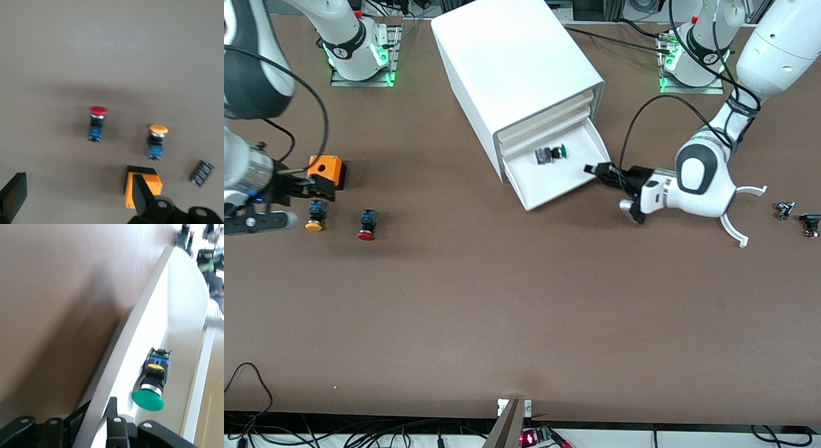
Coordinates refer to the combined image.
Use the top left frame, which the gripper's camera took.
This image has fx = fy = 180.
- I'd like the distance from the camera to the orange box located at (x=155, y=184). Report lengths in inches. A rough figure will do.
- It's roughly 16 in from the lens.
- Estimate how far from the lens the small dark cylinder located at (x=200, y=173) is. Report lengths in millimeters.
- Maybe 440 mm.
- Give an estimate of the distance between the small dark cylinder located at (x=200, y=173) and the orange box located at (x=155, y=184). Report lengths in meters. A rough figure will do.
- Approximately 0.13 m.
